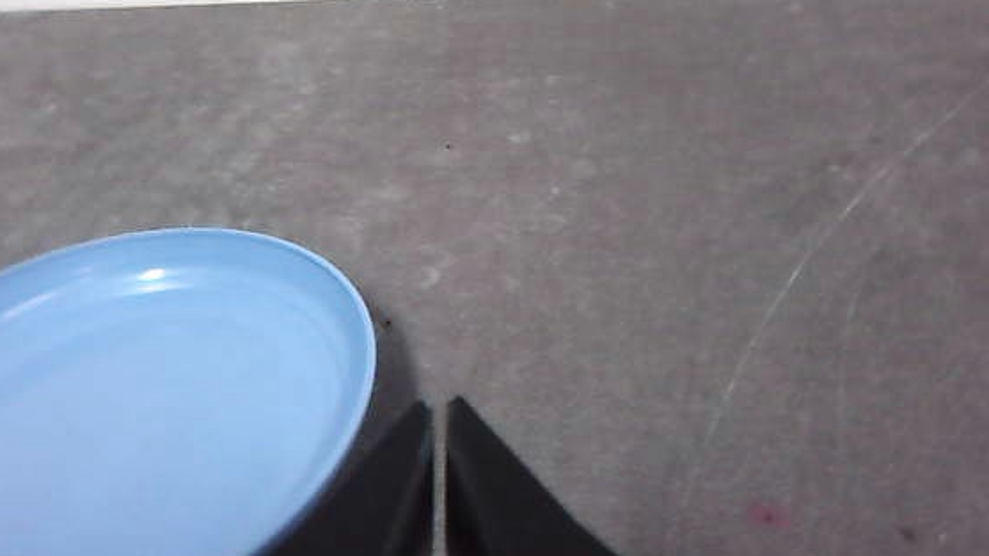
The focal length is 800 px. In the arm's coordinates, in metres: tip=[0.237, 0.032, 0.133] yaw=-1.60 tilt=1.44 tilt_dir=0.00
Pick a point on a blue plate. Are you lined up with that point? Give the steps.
Blue plate: pixel (103, 421)
Going straight down, the gripper lands: below the picture
Gap right in the picture ≈ -0.140 m
Gap up in the picture ≈ 0.133 m
Picture right, in the arm's axes = (cos(yaw), sin(yaw)) = (cos(-1.60), sin(-1.60)) = (-0.029, -1.000)
Picture up, in the arm's axes = (-sin(yaw), cos(yaw)) = (1.000, -0.029)
Move = gap right × picture right + gap up × picture up = -0.140 × (-0.029, -1.000) + 0.133 × (1.000, -0.029) = (0.137, 0.136) m
Goal = tip + move = (0.237, 0.032) + (0.137, 0.136) = (0.374, 0.168) m
Length of the move = √(0.137² + 0.136²) = 0.193 m
Lined up (within 0.02 m)? 0.193 ≥ 0.02, so no
